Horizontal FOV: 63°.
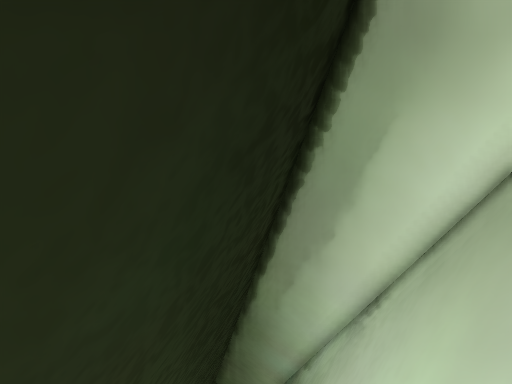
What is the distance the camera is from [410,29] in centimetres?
41.0

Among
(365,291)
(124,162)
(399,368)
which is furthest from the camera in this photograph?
(365,291)

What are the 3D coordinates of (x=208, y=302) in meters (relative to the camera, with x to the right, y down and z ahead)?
(-0.073, 0.169, 0.638)

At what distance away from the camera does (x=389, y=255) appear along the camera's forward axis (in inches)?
25.93

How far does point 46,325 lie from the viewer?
0.23 meters

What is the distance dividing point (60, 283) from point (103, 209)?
4.5 centimetres

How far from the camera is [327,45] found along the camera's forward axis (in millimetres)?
423

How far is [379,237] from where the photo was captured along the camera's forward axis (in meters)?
0.64

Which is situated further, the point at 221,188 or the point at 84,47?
the point at 221,188

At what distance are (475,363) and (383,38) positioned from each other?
31.3 cm

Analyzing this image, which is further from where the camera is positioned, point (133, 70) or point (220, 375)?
point (220, 375)

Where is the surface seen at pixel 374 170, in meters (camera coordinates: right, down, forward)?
(0.159, -0.029, 0.558)

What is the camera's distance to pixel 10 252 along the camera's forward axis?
0.17 m

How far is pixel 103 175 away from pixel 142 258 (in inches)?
4.56

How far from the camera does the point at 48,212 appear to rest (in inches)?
6.85

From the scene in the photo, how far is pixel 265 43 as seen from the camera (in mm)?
279

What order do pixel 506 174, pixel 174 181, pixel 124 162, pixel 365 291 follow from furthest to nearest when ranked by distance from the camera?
pixel 365 291, pixel 506 174, pixel 174 181, pixel 124 162

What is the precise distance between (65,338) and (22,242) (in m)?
0.11

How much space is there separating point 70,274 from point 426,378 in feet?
0.96

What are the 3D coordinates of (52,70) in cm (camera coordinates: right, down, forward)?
(-6.6, -4.0, 13.5)

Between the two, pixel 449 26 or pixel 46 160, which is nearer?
pixel 46 160

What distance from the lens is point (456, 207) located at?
523mm

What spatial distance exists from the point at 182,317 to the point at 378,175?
317mm
